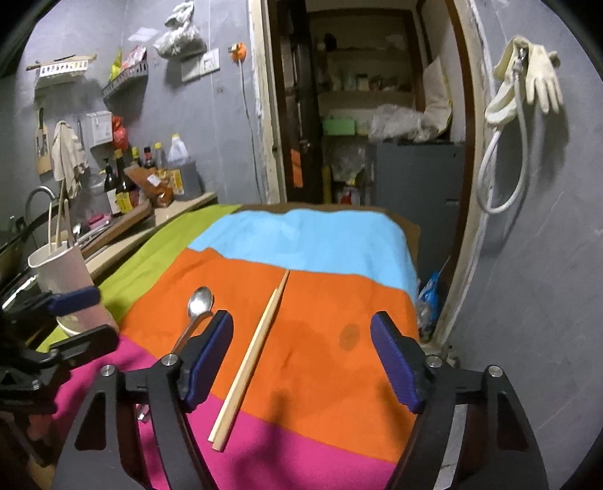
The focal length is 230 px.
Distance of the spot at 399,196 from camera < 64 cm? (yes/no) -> No
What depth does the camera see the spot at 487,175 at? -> Approx. 52.2 cm
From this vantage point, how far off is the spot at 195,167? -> Approx. 74.0 cm
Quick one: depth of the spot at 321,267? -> Approx. 30.5 cm
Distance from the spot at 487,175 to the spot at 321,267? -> Approx. 63.8 cm
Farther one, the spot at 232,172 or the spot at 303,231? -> The spot at 232,172
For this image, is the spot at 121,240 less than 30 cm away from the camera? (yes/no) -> No
